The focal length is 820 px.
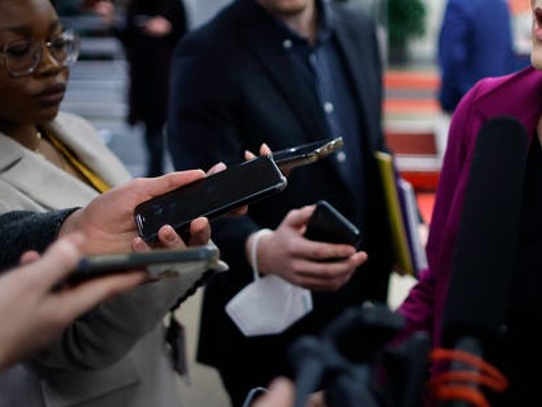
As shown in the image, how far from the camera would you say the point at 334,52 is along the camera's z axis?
8.01 ft

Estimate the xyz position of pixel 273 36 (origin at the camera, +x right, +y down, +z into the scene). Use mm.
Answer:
(11, -471, 2328)

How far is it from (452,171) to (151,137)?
17.7 feet

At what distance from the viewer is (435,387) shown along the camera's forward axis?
686 mm

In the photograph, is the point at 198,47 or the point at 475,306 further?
the point at 198,47

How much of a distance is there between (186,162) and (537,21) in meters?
1.14

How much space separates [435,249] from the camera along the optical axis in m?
1.47

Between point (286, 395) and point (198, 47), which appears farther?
point (198, 47)

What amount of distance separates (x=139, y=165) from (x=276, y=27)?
5096 millimetres

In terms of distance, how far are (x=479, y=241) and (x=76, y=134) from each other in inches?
57.9

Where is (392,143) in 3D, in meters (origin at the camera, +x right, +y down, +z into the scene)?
(1.01, -0.49, 6.70)

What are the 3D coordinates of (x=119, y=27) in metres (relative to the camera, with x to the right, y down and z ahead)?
(-1.29, -1.53, 7.33)

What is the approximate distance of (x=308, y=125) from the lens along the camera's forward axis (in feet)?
7.48

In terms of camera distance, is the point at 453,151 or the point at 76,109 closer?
the point at 453,151

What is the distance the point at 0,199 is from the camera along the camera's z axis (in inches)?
64.9

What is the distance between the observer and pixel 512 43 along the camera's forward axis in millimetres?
5728

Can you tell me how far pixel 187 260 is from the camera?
86 cm

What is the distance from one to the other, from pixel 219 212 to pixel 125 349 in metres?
0.35

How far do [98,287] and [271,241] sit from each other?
0.95m

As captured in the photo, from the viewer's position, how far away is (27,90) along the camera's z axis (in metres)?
1.80

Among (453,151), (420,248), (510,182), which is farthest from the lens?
(420,248)

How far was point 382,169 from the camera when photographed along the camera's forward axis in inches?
83.3

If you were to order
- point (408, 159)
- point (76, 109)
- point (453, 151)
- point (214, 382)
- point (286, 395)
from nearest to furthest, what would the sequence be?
1. point (286, 395)
2. point (453, 151)
3. point (214, 382)
4. point (408, 159)
5. point (76, 109)
